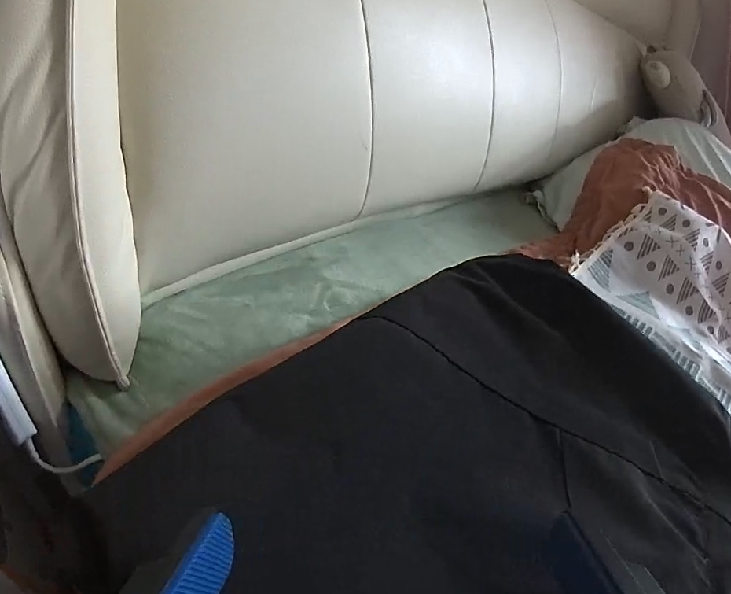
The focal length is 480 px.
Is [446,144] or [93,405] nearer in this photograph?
[93,405]

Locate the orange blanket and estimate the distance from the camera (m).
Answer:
[644,182], 0.722 m

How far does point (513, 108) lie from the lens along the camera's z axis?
0.634 m

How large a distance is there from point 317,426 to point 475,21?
540 mm

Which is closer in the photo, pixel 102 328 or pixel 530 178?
pixel 102 328

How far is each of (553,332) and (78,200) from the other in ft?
1.030

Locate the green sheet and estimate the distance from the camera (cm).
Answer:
(323,276), 50.8 cm

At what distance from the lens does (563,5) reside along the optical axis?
699mm

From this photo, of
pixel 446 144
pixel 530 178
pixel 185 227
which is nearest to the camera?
pixel 185 227

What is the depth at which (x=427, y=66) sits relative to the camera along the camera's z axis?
48.2 cm

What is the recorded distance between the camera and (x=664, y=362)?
262mm

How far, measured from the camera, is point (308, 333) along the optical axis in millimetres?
435

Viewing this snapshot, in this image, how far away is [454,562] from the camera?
0.471 feet

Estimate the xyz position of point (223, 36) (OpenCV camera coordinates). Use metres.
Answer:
(-0.110, -0.208, 0.328)

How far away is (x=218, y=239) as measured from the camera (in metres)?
0.416

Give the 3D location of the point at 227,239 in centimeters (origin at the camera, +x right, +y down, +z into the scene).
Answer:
(-12.5, -5.5, 42.5)

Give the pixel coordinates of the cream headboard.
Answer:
[323,73]

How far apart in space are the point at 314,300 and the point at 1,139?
0.322 metres

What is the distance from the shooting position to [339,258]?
1.787 ft

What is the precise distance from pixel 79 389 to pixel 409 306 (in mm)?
264
